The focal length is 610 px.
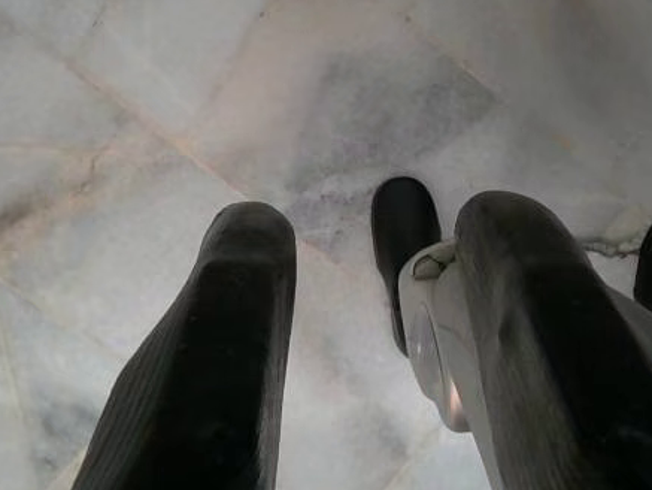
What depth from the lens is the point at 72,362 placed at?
0.69 m

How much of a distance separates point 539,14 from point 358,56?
0.647 feet

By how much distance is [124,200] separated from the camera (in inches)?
26.08

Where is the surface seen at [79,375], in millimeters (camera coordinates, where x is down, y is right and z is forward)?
(145, -275, 695)

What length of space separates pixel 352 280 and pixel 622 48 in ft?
1.25

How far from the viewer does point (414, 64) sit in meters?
0.63

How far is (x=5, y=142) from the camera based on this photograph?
25.94 inches

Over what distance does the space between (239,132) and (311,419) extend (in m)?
0.33

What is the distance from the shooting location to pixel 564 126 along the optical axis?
2.077 ft

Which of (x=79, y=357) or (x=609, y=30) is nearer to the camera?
(x=609, y=30)

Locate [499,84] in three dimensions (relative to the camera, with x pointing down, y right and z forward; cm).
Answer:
(-17.0, 18.3, 63.1)

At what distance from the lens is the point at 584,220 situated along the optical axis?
0.65 m

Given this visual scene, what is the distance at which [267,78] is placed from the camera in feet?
2.10

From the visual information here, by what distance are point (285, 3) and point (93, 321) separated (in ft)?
1.34

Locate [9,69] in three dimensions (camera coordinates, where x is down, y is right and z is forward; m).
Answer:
(-0.190, -0.342, 0.648)

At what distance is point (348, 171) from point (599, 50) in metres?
0.30

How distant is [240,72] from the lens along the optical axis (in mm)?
638

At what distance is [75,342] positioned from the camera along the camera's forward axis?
2.262 ft

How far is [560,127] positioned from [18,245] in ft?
1.98
